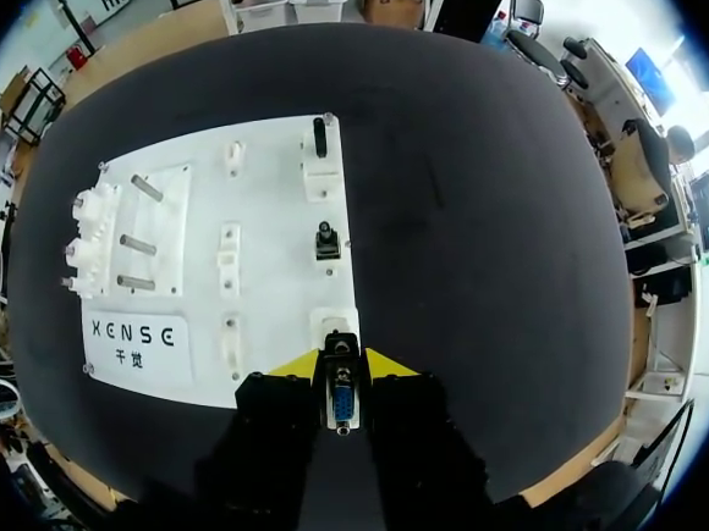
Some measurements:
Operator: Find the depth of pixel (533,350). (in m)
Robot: About 0.204 meters
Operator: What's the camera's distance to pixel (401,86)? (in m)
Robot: About 0.240 meters
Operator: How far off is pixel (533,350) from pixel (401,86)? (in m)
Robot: About 0.320 meters
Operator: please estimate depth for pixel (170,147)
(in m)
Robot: About 0.196 meters
